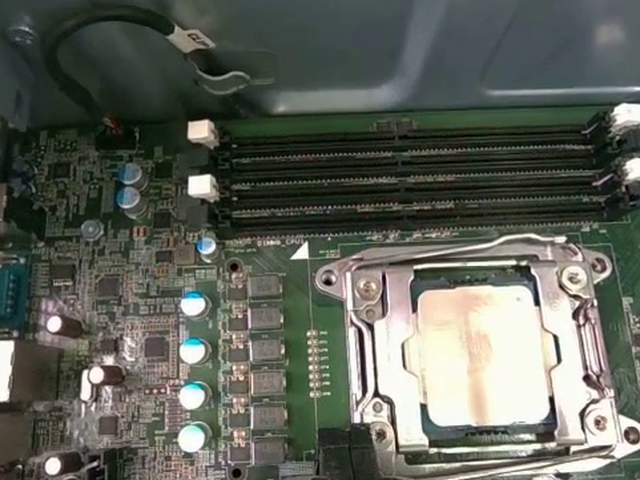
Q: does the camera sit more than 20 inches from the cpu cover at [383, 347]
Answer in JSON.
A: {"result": false}
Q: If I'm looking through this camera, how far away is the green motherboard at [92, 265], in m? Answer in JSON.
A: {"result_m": 0.180}
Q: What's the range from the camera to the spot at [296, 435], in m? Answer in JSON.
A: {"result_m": 0.166}
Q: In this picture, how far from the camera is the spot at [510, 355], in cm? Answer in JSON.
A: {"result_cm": 16.6}
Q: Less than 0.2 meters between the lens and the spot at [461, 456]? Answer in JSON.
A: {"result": true}
